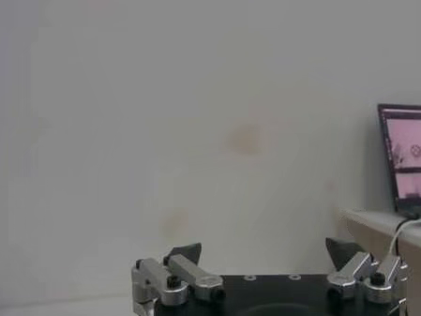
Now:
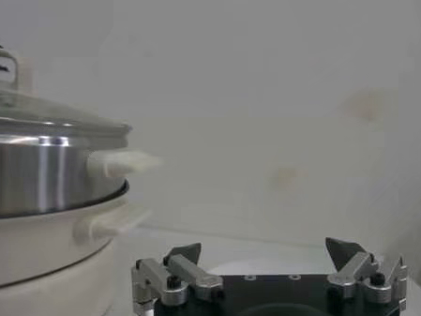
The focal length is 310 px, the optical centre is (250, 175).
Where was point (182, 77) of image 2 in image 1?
[49, 136]
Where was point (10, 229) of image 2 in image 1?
out of view
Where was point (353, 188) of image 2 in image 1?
[246, 219]
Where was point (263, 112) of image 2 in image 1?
[143, 159]
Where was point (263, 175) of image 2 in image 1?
[153, 223]
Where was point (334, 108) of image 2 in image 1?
[213, 145]
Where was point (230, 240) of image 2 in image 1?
[127, 296]
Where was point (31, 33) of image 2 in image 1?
out of view
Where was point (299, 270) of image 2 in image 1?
out of view
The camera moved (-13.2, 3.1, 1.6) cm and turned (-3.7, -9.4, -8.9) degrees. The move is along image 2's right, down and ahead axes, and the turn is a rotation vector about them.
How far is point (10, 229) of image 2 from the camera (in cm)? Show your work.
Same point in image 1: out of view, so can't triangulate
Estimated depth ≈ 23.1 cm
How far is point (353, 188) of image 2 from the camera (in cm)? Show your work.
Same point in image 1: (246, 219)
Lens distortion: small
Corrected for the turn = (246, 219) rotated by (3.7, 9.4, 8.9) degrees = (292, 202)
Shift in x = 292 − 353 = -61 px
Pixels from centre = 292 − 250 = 42 px
Depth = (focal length × move right − pixels from centre × move ahead) ÷ shift = (310 × (-13.2) − 42 × 1.6) ÷ (-61) = (-4092 − 67.2) ÷ (-61) = -4159.2 ÷ (-61) = 68.2 cm
